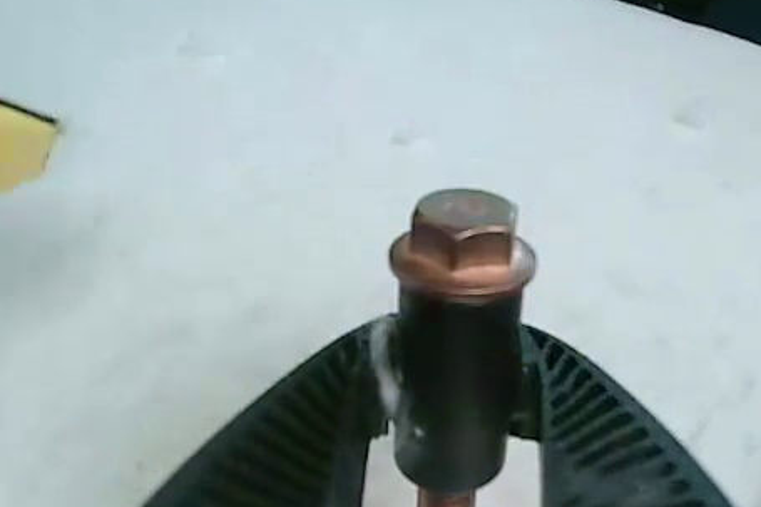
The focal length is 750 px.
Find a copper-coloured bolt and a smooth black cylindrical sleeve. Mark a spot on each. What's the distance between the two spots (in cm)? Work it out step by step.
Copper-coloured bolt: at (460, 241), depth ≈ 10.6 cm
Smooth black cylindrical sleeve: at (457, 373), depth ≈ 11.5 cm
Difference in the image plane ≈ 2.0 cm
Depth difference = 11.5 - 10.6 = 0.9 cm
Distance = √(difference in the image plane² + depth difference²) = √(2.0² + 0.9²) = 2.2 cm
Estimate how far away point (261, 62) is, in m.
0.391
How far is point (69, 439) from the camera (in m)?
0.218
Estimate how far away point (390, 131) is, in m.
0.353
